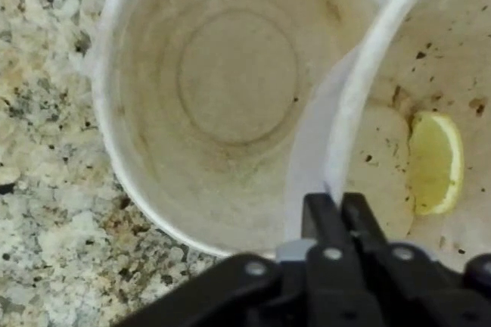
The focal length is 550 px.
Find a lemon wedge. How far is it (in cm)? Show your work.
Position in the image: (437, 163)
Edges: (436, 112), (436, 214)
Size in the image = 214 - 112 = 102 px
True size: about 4.4 cm
Distance from the camera = focal length * true size / size in the image = 550 * 4.4 / 102 = 23.7 cm
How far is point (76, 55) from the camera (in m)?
0.324
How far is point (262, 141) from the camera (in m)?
0.355
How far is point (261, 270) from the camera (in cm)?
11.9
